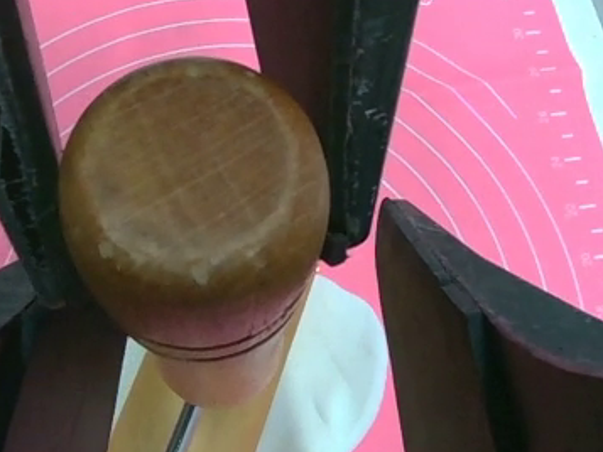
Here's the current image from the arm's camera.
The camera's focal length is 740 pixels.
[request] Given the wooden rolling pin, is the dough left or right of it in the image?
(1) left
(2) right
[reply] 2
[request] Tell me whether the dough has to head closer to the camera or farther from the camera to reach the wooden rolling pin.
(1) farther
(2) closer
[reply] 2
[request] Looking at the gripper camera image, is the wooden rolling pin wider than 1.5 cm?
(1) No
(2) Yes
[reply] 2
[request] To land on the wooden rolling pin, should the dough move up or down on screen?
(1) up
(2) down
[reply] 1
